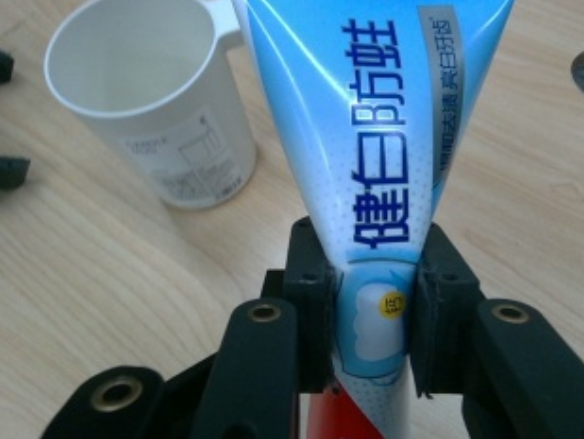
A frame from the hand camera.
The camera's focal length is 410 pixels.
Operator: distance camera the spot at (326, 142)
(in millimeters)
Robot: 75 mm
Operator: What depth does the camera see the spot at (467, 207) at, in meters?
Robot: 0.233 m
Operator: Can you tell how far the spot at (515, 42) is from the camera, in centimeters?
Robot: 27.8 cm
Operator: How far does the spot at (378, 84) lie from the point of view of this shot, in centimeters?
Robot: 7.3 cm
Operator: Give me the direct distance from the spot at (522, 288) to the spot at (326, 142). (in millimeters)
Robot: 186 mm
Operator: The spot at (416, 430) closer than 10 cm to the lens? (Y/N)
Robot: N
